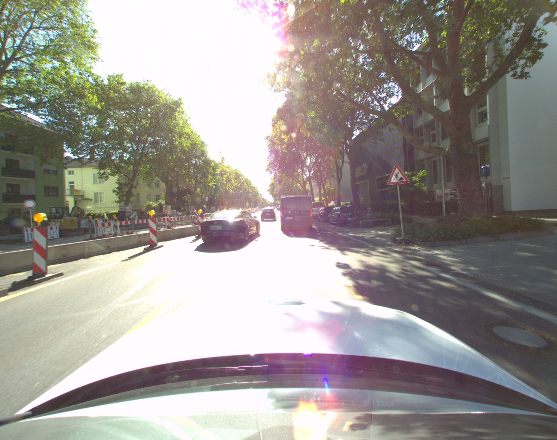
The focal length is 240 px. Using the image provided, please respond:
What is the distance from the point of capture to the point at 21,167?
1129 inches

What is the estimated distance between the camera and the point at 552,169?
643 inches

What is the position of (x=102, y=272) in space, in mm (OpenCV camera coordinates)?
(-4393, 1276, 6230)

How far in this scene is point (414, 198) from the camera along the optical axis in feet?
68.4

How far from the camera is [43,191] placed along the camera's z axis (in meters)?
30.2

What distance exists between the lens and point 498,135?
1676cm

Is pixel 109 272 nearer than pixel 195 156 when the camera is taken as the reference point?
Yes

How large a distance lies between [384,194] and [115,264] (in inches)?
1212

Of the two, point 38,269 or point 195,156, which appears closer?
point 38,269

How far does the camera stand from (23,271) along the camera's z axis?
6.53 meters

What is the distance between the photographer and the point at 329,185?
205 ft

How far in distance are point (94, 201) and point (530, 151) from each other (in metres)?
58.5

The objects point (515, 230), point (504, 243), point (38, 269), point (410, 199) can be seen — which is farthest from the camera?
point (410, 199)

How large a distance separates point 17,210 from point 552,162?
1994 inches

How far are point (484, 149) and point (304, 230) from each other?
1816 centimetres

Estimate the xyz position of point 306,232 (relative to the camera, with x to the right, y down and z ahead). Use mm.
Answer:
(1706, 689, 14416)

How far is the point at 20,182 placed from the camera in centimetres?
2868

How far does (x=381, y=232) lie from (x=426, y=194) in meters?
12.2

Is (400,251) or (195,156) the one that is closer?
(400,251)

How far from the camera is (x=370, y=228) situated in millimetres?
14198

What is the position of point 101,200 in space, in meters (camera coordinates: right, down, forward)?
(-34.79, -3.99, 48.42)

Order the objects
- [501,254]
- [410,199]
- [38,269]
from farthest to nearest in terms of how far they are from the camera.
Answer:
[410,199]
[501,254]
[38,269]

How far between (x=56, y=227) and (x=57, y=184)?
1992 centimetres
